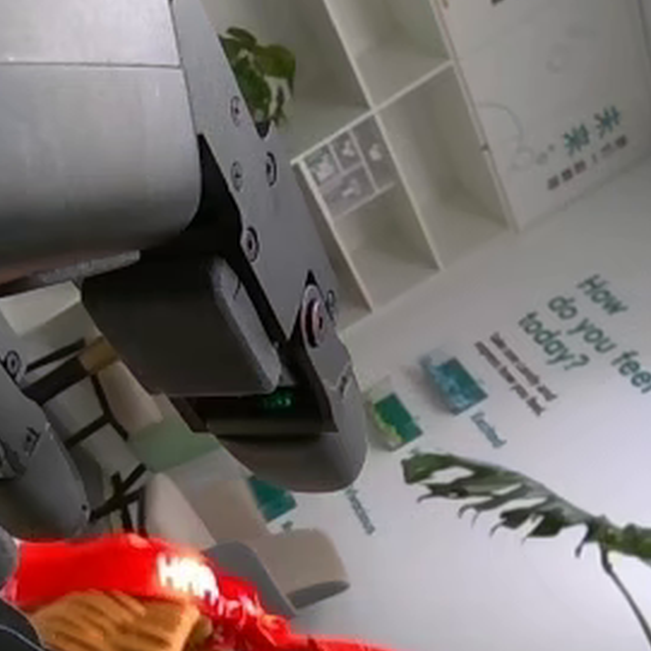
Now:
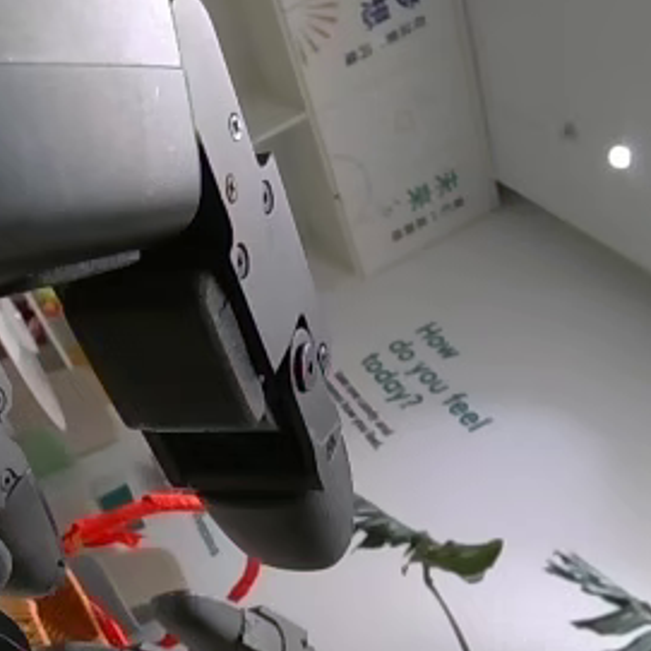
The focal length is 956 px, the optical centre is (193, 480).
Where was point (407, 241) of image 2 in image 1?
[564, 188]
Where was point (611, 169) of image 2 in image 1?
out of view
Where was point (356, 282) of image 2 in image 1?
[509, 236]
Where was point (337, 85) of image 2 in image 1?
[482, 27]
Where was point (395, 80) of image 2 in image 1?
[545, 15]
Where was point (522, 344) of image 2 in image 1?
out of view
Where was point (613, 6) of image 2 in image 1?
out of view
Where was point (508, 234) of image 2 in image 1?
out of view
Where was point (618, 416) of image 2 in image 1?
out of view
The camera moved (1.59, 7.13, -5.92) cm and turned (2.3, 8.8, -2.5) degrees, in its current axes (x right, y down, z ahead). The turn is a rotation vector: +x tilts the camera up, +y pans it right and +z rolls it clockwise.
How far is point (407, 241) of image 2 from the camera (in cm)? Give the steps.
Same point in image 1: (564, 188)
Lens distortion: small
Without the rotation = (564, 188) rotated by (-2.3, -8.8, 2.5) degrees = (411, 254)
Shift in y = 254 - 241 = 13 px
Pixels from centre = 254 - 480 = -226 px
Depth = (focal length · move down - pixels from centre · move ahead) / shift = (956 · 7.13 - (-226) · (-5.92)) / 13 = (6816.28 - 1337.92) / 13 = 5478.36 / 13 = 421.4 cm
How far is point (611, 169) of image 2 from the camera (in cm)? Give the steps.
Same point in image 1: out of view, so can't triangulate
Depth ≈ 337.6 cm
